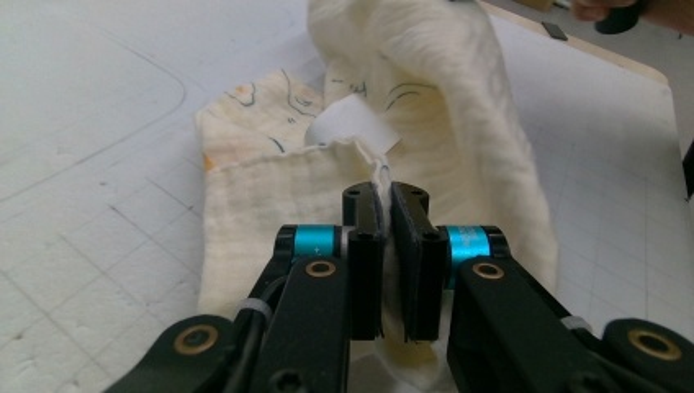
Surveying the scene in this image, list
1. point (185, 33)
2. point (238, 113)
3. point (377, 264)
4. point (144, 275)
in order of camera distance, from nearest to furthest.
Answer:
1. point (377, 264)
2. point (144, 275)
3. point (238, 113)
4. point (185, 33)

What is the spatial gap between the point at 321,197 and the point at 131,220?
81 millimetres

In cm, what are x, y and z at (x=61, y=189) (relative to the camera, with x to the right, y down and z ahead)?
(-12.3, -0.3, 15.1)

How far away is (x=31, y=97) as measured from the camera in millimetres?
184

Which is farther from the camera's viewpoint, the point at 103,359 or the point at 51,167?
the point at 51,167

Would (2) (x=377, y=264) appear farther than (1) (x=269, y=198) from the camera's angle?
No

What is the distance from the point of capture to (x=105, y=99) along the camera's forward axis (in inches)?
7.59

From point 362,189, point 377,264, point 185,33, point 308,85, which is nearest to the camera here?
point 377,264

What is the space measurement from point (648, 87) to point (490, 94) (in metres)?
0.324

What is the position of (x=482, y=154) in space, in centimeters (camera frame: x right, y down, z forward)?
(4.5, -1.4, 11.9)

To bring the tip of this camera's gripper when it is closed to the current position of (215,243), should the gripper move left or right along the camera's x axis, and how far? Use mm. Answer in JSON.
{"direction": "left", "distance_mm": 58}

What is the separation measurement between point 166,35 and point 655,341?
0.960ft

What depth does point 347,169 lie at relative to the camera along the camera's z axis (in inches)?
5.01

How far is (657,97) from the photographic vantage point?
326 mm

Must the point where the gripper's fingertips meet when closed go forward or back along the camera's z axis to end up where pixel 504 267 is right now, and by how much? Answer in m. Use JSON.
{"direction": "back", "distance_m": 0.042}

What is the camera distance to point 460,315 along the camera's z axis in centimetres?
7.1

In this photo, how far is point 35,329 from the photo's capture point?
11.5 cm

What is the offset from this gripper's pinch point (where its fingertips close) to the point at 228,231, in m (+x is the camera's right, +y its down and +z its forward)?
(-0.054, 0.006, 0.020)

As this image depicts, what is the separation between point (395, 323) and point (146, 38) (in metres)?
0.254

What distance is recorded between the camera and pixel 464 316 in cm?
7.0

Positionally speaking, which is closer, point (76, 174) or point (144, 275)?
point (144, 275)

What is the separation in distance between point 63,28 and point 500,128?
27.5 cm

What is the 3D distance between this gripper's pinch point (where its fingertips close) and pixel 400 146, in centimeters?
6.2

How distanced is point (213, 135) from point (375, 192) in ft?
0.344

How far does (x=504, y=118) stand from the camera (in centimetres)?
12.3

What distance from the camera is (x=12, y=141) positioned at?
0.163 m

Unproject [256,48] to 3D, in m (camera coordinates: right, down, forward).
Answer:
(-0.066, -0.107, 0.256)
